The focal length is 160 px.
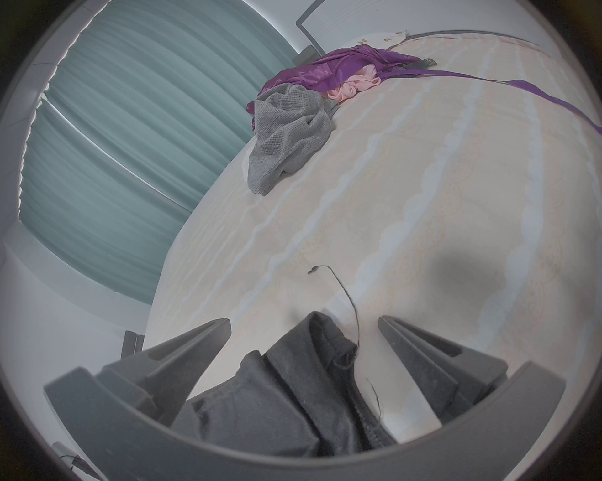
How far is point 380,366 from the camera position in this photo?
2.73 inches

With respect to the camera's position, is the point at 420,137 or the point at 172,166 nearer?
the point at 420,137

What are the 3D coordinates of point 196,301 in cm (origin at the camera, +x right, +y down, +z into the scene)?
(-19.3, 11.1, 25.9)

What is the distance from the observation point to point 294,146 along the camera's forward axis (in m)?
0.20

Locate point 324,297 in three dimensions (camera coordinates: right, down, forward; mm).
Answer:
(17, 41, 113)

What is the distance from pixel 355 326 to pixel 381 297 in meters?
0.02

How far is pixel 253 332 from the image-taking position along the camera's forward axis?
0.452 feet

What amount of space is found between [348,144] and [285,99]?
0.13 meters

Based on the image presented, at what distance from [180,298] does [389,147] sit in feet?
1.64

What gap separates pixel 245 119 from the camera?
1097 mm

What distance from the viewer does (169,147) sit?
0.96 m

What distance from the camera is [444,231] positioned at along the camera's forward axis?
0.08m

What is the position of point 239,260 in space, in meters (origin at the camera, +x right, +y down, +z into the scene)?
(-0.086, 0.027, 0.216)

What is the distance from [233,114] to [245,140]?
0.24 meters

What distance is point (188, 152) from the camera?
1055 millimetres

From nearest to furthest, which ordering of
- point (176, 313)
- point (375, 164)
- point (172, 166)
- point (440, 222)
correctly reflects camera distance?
1. point (440, 222)
2. point (375, 164)
3. point (176, 313)
4. point (172, 166)

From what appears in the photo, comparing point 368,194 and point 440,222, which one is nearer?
point 440,222

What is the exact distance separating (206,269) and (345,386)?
30.9 cm

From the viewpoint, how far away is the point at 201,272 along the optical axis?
30.4 cm

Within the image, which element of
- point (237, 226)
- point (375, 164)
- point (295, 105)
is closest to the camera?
point (375, 164)

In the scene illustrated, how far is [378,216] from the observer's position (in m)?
0.12
